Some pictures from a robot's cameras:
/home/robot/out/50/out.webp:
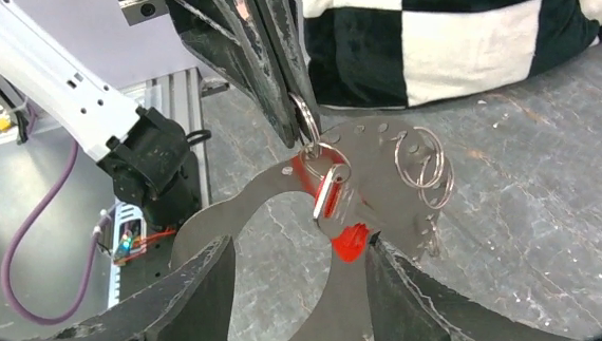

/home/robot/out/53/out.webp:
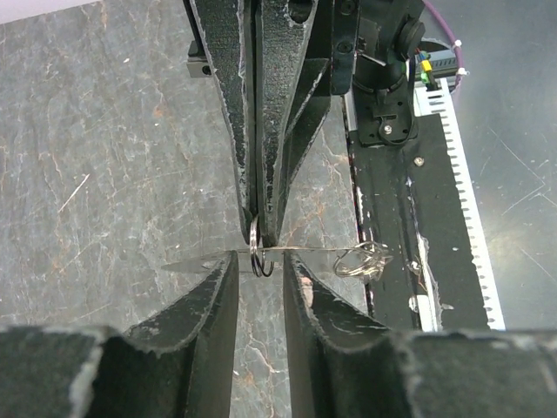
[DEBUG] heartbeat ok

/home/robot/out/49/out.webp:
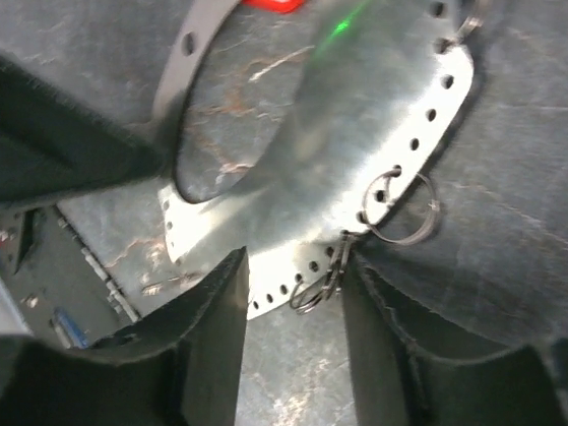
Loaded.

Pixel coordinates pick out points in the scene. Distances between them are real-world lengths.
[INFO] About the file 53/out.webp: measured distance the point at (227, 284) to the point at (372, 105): 42.3 cm
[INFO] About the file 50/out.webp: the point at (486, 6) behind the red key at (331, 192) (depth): 36.9 cm
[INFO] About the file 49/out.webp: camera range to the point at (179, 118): 20.4 cm
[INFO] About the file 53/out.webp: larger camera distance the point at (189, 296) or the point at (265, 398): The point at (265, 398)
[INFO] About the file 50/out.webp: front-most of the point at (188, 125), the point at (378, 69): The point at (378, 69)
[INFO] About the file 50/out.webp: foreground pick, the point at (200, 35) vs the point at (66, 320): The point at (200, 35)
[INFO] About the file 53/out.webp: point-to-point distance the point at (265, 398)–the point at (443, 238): 26.2 cm
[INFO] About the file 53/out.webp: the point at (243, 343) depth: 42.4 cm
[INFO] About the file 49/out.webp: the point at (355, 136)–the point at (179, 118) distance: 9.5 cm
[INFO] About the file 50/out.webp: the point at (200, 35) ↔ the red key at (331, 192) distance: 8.5 cm
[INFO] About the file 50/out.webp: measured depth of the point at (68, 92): 43.6 cm
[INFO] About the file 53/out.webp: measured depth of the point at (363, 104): 48.4 cm
